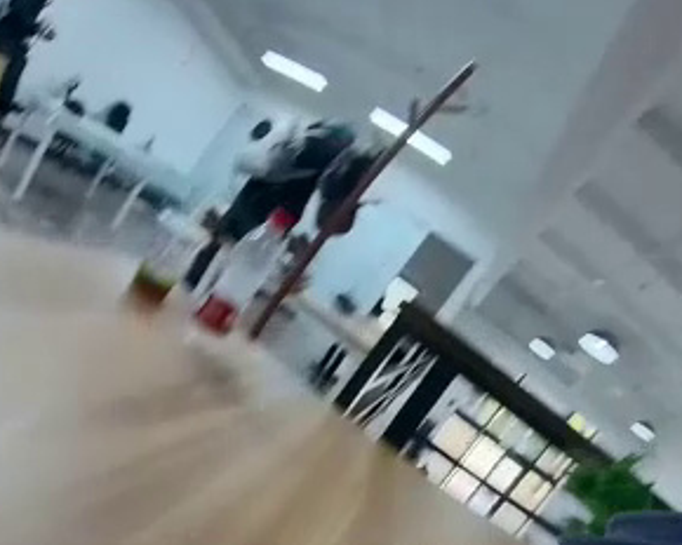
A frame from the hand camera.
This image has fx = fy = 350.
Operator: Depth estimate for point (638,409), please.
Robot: 13.2 ft
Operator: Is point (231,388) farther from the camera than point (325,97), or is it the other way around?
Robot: point (325,97)
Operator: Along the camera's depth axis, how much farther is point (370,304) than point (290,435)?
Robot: 15.0 ft
